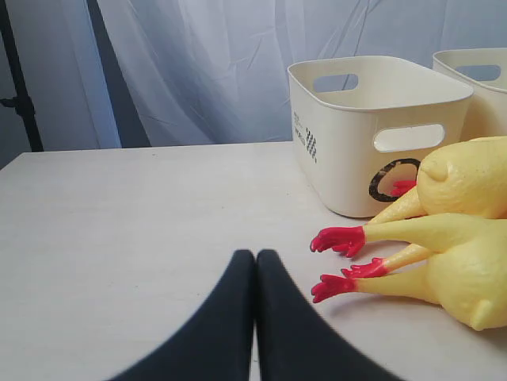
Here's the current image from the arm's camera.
In the left-right direction, how far is the red feet at (341,239) from the fingers? (Unit: millimeters) Answer in a sentence.
The horizontal offset in the image from the tool tip to the red feet at (341,239) is 71 millimetres right.
Tell me how much farther the gripper must advance to line up with the red feet at (341,239). (Unit: millimeters) Answer in a sentence.
Along where the gripper points, the separation between its tips and the red feet at (341,239) is 180 millimetres.
